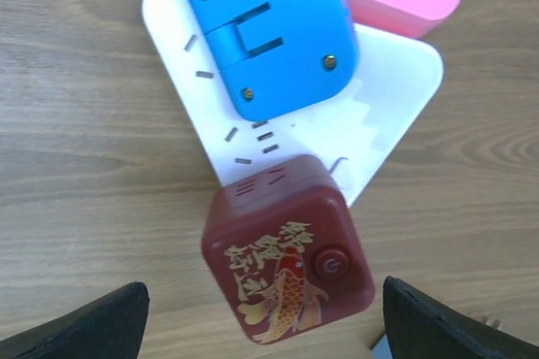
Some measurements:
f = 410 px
Suppose you stand behind the camera facing the same way. Which shoulder, left or right, is the power strip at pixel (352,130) farther from?
Left

Which way does the power strip travel if it's shoved inward, toward the photo's middle, left or right?
Left

